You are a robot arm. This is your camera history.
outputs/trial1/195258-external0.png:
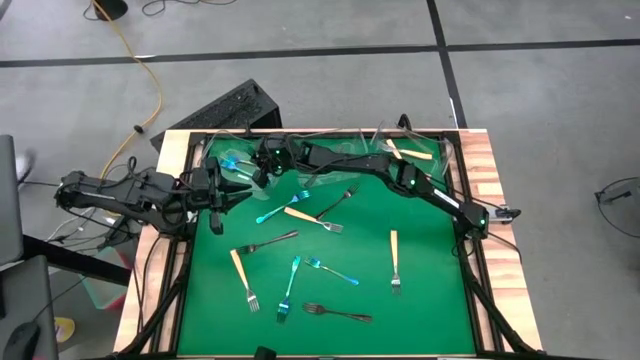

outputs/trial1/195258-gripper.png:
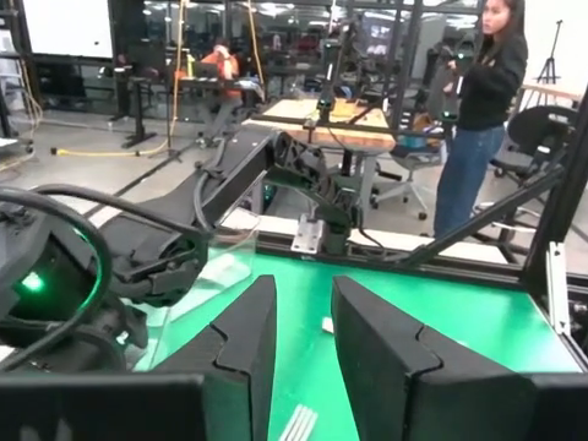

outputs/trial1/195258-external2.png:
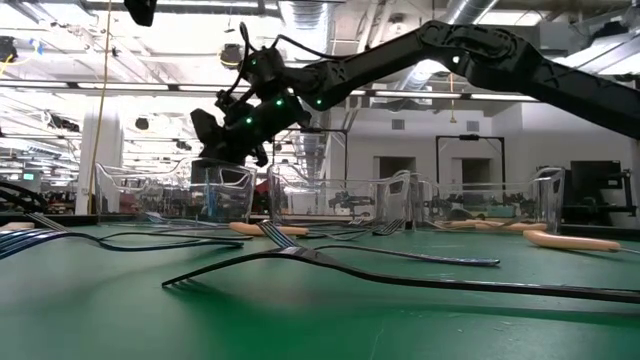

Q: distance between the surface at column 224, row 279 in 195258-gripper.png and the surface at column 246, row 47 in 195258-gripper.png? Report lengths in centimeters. About 396.0 centimetres.
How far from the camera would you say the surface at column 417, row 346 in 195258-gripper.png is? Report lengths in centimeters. About 6.8 centimetres.
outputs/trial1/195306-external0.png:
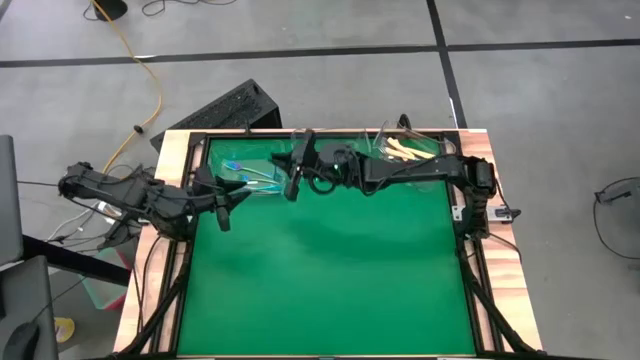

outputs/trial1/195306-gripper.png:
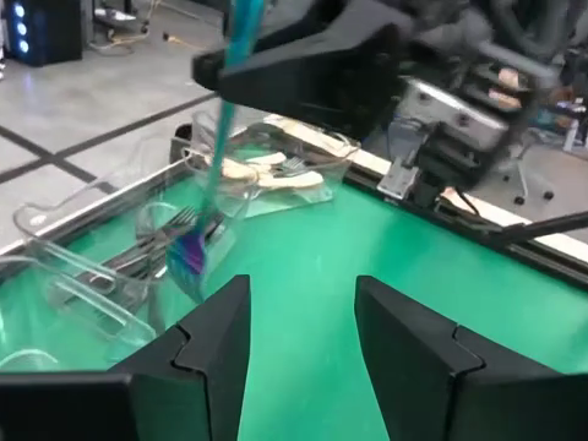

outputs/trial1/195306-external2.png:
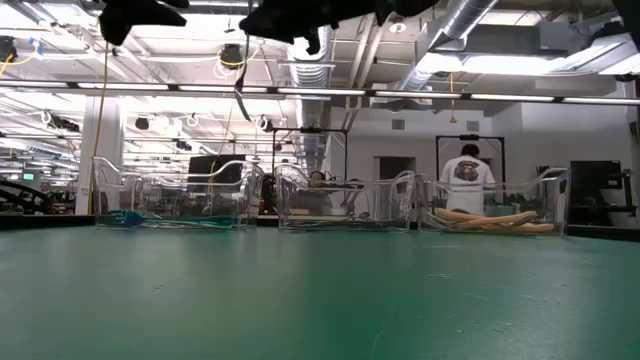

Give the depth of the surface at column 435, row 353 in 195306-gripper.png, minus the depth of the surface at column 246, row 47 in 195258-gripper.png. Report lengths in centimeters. -404.7 centimetres.
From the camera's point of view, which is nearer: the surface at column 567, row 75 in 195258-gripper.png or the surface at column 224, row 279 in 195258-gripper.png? The surface at column 224, row 279 in 195258-gripper.png.
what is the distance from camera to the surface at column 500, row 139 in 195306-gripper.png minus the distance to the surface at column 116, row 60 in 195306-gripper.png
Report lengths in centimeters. About -303.0 centimetres.
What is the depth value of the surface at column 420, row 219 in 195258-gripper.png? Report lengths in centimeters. About 306.5 centimetres.
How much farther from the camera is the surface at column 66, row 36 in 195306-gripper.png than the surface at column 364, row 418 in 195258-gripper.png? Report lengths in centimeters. 274.8 centimetres.
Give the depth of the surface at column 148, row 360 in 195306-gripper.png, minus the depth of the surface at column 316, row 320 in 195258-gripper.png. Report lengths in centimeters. -54.0 centimetres.
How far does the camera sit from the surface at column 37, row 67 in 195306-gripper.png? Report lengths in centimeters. About 274.6 centimetres.
